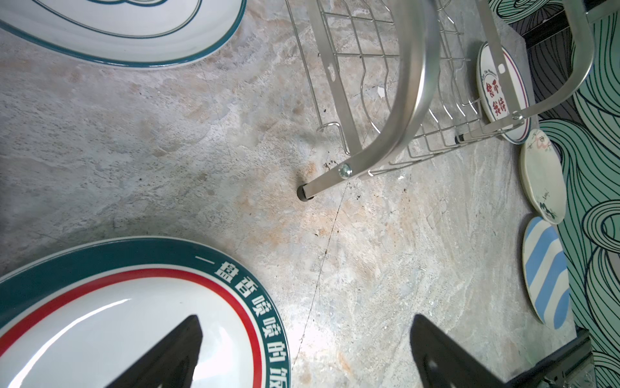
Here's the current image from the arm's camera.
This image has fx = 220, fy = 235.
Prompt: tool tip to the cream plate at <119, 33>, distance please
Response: The cream plate at <119, 33> lies roughly 226 mm from the fingertips.

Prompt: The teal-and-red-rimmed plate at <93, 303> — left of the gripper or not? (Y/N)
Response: Y

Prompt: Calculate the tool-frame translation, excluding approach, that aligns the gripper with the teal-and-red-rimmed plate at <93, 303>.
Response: The sideways and vertical offset from the gripper's axis to the teal-and-red-rimmed plate at <93, 303> is 135 mm left and 31 mm down.

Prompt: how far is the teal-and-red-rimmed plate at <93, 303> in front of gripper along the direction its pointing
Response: The approach depth from the fingertips to the teal-and-red-rimmed plate at <93, 303> is about 37 mm.

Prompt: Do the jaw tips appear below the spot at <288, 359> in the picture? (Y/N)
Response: N.

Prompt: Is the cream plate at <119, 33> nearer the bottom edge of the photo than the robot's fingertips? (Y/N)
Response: N.

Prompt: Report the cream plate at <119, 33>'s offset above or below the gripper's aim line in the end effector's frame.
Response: For the arm to point straight at the cream plate at <119, 33>, its up/down shift in the end effector's frame is 118 mm up.

